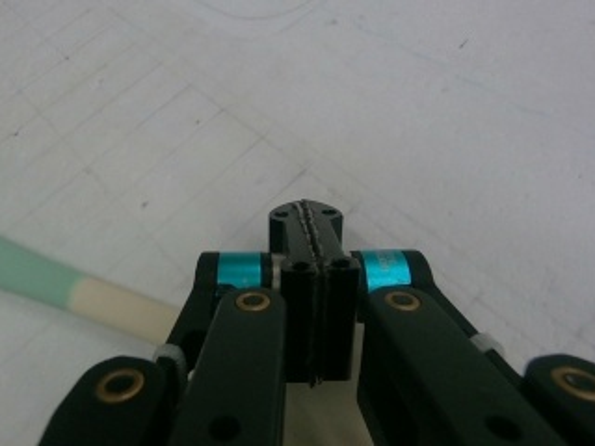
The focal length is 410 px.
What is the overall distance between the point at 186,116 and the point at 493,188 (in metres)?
0.098

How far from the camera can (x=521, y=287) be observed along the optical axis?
0.102 m

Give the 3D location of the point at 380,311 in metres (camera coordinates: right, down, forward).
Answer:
(0.013, 0.014, 0.064)

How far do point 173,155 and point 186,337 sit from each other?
0.256ft

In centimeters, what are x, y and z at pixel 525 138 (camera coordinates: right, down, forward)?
(6.4, -2.4, 12.1)

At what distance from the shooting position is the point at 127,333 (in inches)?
4.09

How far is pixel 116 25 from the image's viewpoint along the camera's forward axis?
0.165m

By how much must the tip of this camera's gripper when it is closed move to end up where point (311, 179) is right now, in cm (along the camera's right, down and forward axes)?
(0.6, -1.9, 0.8)

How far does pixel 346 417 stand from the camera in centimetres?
9.1

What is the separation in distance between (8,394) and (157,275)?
49 millimetres

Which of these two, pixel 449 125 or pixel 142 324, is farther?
pixel 449 125

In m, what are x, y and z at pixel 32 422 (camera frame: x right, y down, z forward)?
(-0.067, 0.051, 0.095)

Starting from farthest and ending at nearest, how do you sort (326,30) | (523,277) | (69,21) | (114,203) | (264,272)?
1. (69,21)
2. (326,30)
3. (114,203)
4. (523,277)
5. (264,272)

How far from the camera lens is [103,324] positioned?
0.346 ft

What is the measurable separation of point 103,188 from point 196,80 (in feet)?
0.170

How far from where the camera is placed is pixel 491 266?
10.5 centimetres

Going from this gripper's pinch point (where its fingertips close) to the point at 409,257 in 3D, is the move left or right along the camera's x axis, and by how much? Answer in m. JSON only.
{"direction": "right", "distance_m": 0.023}

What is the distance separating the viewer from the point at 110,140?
0.136 metres

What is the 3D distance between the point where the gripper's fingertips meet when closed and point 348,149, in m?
0.036

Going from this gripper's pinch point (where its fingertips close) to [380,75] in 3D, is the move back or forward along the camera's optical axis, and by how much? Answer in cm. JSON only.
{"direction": "forward", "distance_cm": 2.5}

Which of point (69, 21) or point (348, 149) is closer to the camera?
point (348, 149)

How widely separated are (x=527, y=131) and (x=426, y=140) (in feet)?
0.091

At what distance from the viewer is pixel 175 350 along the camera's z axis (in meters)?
0.064

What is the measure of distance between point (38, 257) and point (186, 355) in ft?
0.260

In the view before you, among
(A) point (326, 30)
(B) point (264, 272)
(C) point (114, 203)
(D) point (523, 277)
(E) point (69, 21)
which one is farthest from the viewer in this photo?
(E) point (69, 21)

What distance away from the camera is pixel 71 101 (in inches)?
5.77

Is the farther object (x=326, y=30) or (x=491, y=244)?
(x=326, y=30)
